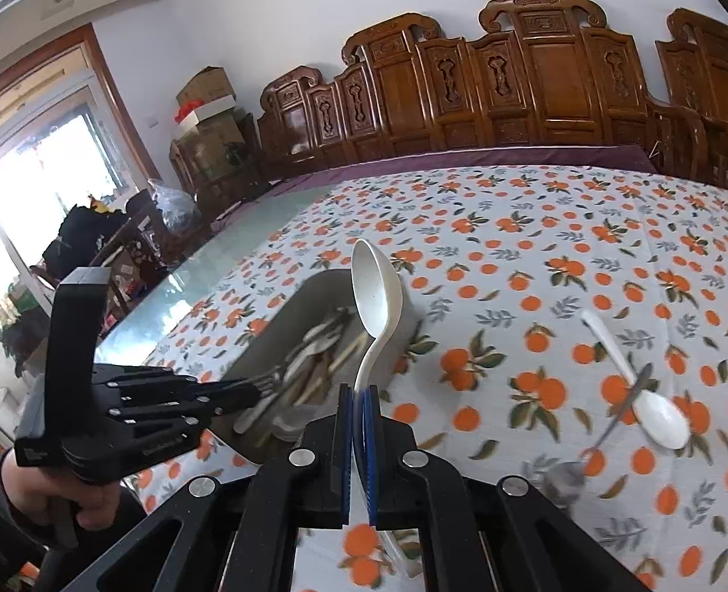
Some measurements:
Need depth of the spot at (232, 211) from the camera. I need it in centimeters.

roughly 162.7 centimeters

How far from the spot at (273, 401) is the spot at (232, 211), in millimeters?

roughly 1586 millimeters

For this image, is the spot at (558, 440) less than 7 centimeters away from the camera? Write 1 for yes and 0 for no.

0

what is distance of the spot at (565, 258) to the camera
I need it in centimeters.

roughly 31.3 centimeters

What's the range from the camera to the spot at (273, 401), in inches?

roughly 11.5 inches

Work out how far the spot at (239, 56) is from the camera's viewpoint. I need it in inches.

roughly 62.7 inches

